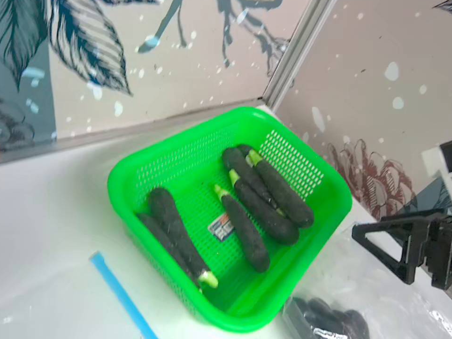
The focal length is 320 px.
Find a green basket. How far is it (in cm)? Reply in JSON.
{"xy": [180, 165], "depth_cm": 52.0}
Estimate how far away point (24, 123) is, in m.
0.49
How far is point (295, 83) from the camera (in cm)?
84.5
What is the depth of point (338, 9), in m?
0.71
